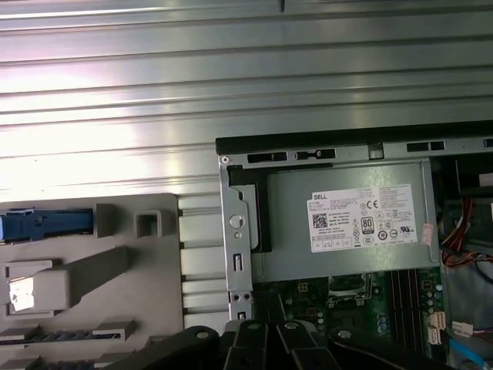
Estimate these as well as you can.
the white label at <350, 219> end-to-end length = 3 inches.
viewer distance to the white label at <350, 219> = 9 inches.
